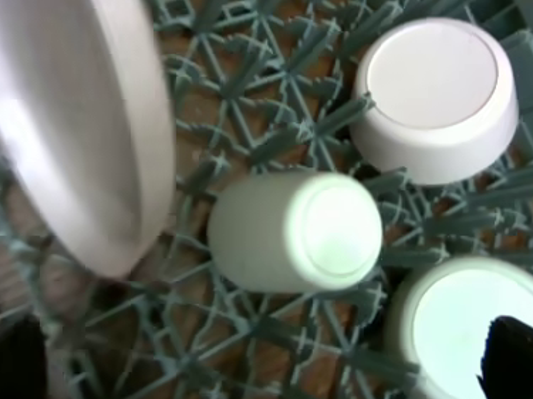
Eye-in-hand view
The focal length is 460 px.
<question>Estimate the small white cup seen at (293, 225)'s real width, not how big it looks in the image.</question>
<answer>0.060m</answer>
